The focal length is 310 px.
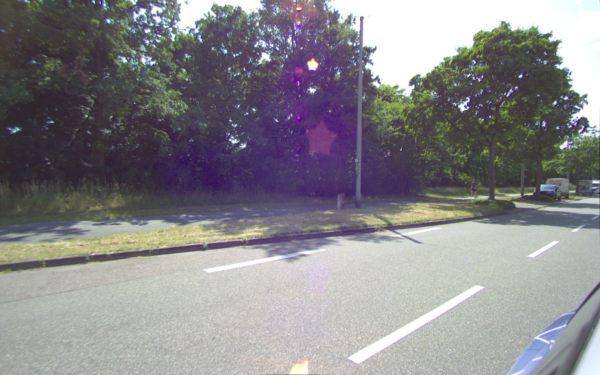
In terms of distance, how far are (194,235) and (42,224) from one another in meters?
4.77

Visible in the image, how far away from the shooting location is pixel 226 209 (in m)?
13.9

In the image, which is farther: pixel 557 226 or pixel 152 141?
pixel 152 141

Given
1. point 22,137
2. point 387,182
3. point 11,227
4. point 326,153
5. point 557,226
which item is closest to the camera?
point 11,227

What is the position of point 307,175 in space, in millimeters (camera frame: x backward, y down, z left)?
(-21667, -587, -802)

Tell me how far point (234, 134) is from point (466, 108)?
1757 centimetres

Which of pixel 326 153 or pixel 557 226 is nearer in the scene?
pixel 557 226

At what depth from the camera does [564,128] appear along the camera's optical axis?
1115 inches

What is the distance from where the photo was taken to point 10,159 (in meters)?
13.0

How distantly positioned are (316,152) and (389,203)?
6163mm

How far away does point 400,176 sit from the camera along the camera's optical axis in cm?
2908

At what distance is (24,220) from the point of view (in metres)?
9.54

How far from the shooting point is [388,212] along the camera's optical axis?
13.5 meters

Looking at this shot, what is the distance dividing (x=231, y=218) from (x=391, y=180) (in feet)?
71.9

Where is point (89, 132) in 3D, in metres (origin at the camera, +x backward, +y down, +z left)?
(-17.27, -2.78, 11.48)

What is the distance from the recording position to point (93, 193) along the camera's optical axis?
1258 cm

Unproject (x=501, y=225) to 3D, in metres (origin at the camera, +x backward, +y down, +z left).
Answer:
(-11.72, 1.52, -7.76)

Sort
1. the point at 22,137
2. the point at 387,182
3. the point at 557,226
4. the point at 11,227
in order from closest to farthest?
the point at 11,227, the point at 557,226, the point at 22,137, the point at 387,182

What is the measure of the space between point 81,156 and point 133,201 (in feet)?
15.3

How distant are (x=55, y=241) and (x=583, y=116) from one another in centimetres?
3840

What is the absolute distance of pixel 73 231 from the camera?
8183 mm

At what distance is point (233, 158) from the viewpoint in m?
20.3

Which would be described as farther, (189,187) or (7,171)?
(189,187)
